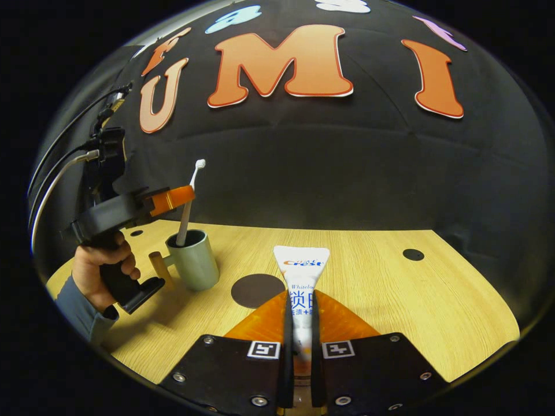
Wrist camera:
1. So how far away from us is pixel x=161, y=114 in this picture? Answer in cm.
Roughly 43.7 centimetres from the viewpoint.
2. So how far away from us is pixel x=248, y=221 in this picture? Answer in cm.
Roughly 52.2 centimetres from the viewpoint.
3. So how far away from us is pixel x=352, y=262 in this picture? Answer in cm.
Roughly 32.2 centimetres from the viewpoint.
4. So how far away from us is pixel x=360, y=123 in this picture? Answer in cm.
Roughly 32.3 centimetres from the viewpoint.
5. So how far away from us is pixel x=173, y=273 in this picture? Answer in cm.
Roughly 31.6 centimetres from the viewpoint.
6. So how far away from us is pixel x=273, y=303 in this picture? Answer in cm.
Roughly 11.7 centimetres from the viewpoint.
